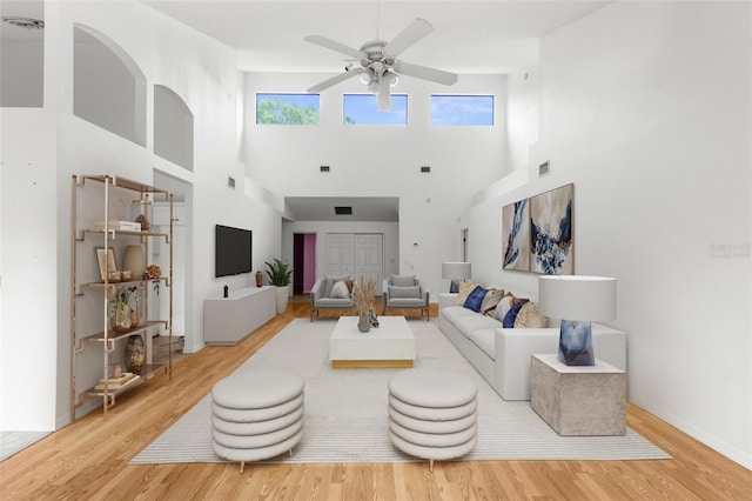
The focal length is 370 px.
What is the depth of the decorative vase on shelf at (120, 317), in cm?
340.4
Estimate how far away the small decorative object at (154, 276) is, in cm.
375.1
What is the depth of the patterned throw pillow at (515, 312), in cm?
416.8
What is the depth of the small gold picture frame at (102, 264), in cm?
326.2
